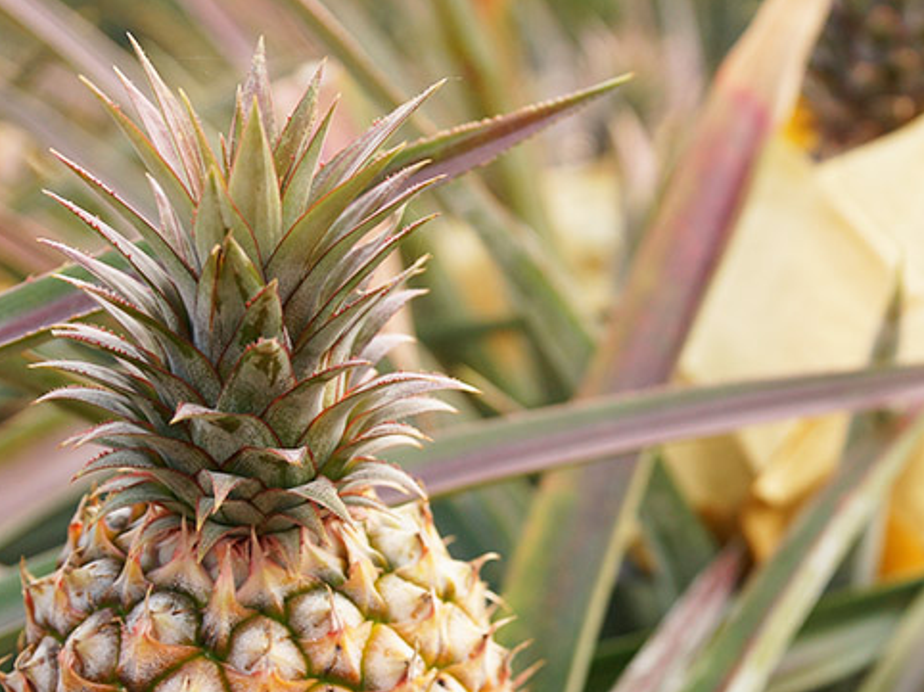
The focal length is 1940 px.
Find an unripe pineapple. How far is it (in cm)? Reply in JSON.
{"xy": [255, 591], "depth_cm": 50.0}
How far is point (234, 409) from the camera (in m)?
0.498
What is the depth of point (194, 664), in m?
0.492
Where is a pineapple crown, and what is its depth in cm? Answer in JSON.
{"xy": [250, 315], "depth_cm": 48.2}
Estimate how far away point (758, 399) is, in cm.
65.8
